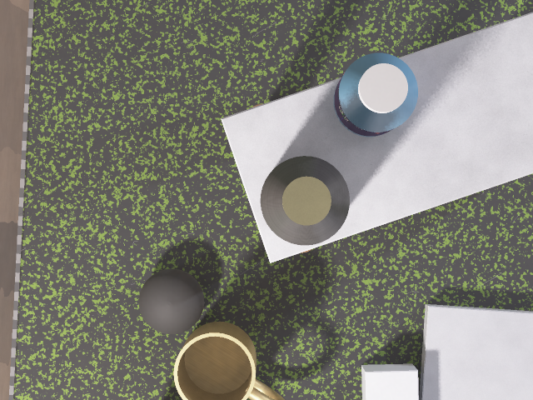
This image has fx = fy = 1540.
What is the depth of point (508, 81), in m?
1.079
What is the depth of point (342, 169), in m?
1.079
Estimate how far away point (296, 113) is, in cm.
107.9
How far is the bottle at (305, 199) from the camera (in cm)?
98.6
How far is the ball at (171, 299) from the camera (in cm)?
132.3
